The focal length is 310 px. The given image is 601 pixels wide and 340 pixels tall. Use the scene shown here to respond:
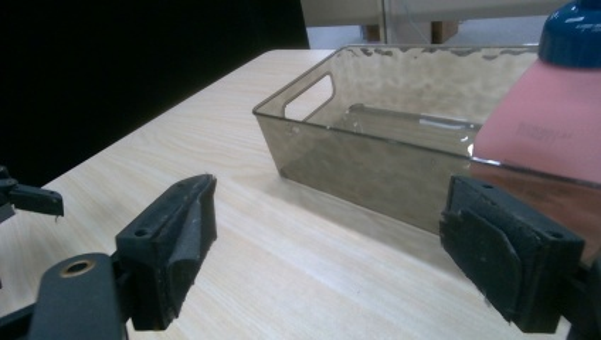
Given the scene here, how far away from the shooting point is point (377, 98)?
0.366 meters

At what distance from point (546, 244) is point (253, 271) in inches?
8.08

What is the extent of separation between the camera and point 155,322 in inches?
2.69

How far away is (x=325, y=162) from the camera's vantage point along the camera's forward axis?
250mm

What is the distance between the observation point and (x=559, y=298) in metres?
0.065

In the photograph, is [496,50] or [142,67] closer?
[496,50]

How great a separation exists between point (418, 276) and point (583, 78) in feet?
0.446

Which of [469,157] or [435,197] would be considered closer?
[469,157]

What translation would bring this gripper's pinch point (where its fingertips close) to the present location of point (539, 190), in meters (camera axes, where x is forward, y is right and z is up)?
(0.035, 0.106, -0.003)

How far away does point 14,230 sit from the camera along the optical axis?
1.229 feet

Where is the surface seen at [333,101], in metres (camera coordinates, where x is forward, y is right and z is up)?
(0.357, 0.039, 0.079)

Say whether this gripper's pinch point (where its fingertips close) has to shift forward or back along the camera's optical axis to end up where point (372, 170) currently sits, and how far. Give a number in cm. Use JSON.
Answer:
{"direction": "forward", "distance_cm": 10.6}

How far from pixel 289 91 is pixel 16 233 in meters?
0.370

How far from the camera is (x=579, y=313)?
6.0 centimetres

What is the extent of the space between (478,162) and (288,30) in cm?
149.3

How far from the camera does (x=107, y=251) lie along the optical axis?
300mm

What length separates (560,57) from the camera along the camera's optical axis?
133 mm

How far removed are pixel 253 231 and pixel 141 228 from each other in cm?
20.8

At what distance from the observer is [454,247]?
0.092 metres

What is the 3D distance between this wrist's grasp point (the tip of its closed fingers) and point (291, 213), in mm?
166

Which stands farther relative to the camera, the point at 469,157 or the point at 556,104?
the point at 469,157

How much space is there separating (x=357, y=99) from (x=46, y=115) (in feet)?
2.864

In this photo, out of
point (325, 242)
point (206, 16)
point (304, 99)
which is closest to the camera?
point (325, 242)

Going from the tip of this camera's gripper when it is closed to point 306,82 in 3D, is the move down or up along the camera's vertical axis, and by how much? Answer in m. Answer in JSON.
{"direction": "up", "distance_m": 0.096}

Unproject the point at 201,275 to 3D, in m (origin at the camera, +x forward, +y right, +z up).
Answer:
(0.247, -0.079, -0.085)

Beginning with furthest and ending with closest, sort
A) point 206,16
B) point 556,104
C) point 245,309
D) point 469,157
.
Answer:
1. point 206,16
2. point 245,309
3. point 469,157
4. point 556,104

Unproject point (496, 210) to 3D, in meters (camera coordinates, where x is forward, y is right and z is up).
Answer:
(0.075, 0.048, -0.010)
